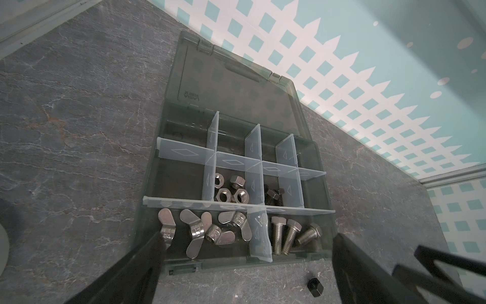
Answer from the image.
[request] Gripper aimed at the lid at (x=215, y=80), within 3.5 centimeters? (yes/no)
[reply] No.
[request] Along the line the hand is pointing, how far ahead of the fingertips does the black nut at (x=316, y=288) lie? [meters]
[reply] 0.079 meters.
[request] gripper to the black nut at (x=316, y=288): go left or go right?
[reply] Right.
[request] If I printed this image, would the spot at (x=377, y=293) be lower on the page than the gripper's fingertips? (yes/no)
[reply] Yes.
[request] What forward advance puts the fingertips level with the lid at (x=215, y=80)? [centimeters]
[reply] 31.1 centimeters.
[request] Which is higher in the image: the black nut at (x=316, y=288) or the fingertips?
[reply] The fingertips.
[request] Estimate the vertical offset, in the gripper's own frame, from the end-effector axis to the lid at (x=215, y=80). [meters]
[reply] Up: 0.045 meters.
